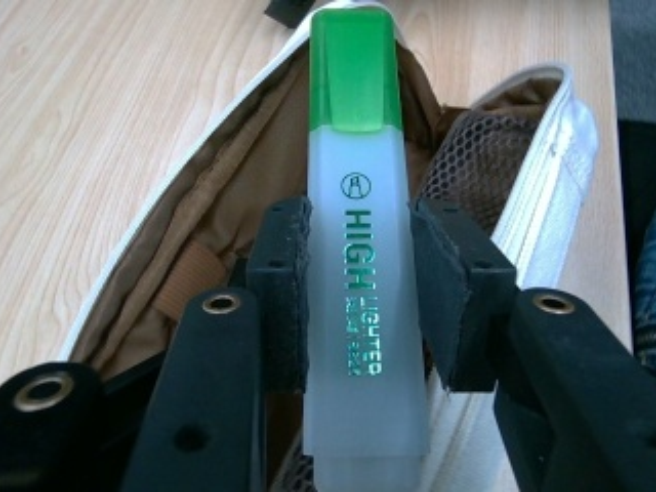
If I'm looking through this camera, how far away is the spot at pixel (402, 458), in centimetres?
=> 9.2
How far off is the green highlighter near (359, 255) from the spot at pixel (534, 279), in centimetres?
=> 5.4
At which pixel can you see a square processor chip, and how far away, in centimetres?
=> Not visible
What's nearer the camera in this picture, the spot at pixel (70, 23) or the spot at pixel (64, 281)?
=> spot at pixel (64, 281)
